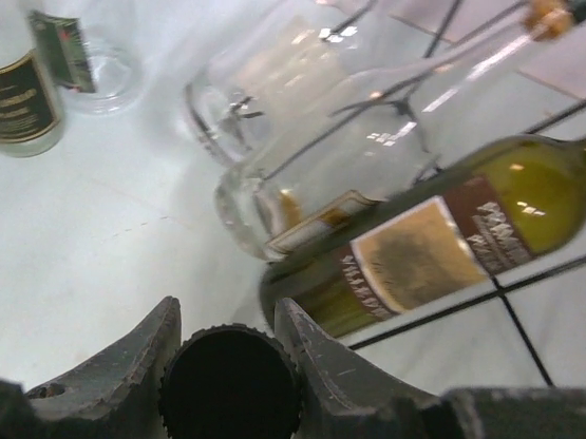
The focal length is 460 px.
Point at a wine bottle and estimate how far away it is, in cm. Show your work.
Position in the image: (494, 213)
Opposite edges: (452, 165), (498, 273)
Size in the image = √((498 - 452)² + (273 - 165)²) = 117 px
True size ≈ 6.7 cm
Distance = focal length × true size / size in the image = 460 × 6.7 / 117 = 26.3 cm
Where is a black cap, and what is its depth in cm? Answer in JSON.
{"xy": [230, 385], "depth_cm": 8.9}
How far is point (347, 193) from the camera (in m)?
0.308
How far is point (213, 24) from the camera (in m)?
0.537
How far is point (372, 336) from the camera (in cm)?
37.7
